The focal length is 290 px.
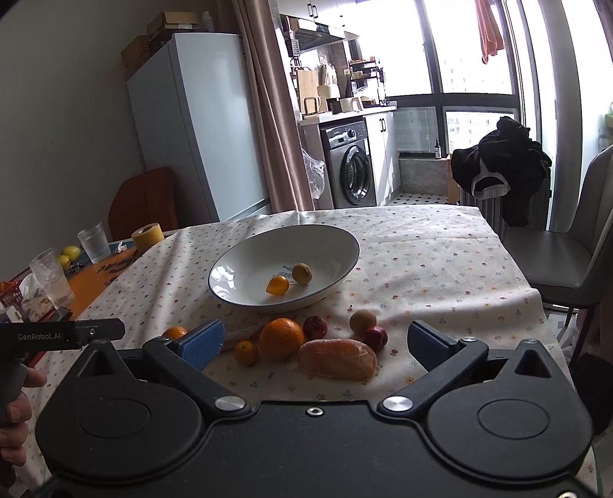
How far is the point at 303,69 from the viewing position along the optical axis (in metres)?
1.51

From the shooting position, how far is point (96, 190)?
108.2 cm

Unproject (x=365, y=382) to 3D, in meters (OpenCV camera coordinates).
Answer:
(0.044, 0.112, 0.226)

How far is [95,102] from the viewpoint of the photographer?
3.103 feet

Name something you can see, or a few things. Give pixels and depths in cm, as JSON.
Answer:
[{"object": "peeled orange segment", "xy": [337, 359], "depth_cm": 23.8}, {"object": "small yellow-orange citrus", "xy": [246, 353], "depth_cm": 25.9}, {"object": "white dark-rimmed bowl", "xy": [326, 238], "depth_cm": 42.6}]

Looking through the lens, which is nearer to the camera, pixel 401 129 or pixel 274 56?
pixel 274 56

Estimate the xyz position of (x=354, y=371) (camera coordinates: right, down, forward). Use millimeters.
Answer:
(34, 103, 230)

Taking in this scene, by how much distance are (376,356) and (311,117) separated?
160.7cm

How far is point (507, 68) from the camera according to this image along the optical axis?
5.496 feet

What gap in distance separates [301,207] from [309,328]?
1.22 meters

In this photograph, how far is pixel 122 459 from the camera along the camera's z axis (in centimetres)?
3.2

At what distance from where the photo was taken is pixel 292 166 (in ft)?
4.49

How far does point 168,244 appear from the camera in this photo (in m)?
0.60

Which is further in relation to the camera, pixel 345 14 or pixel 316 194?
pixel 345 14

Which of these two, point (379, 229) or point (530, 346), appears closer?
point (530, 346)

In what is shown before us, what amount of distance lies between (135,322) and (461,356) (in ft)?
1.40

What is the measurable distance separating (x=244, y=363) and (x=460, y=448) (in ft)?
0.83

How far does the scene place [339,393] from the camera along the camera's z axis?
8.70 inches
